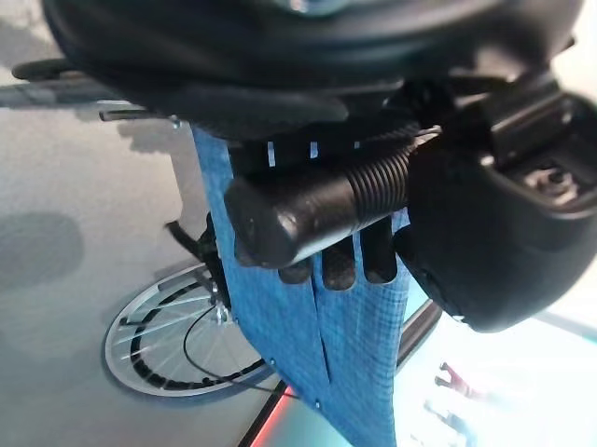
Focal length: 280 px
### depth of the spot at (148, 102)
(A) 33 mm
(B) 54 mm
(B)

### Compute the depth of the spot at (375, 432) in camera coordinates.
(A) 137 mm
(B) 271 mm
(B)

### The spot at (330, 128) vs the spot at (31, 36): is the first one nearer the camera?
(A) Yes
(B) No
(A)

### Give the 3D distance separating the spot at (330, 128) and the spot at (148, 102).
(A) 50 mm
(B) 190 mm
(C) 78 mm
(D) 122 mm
(A)

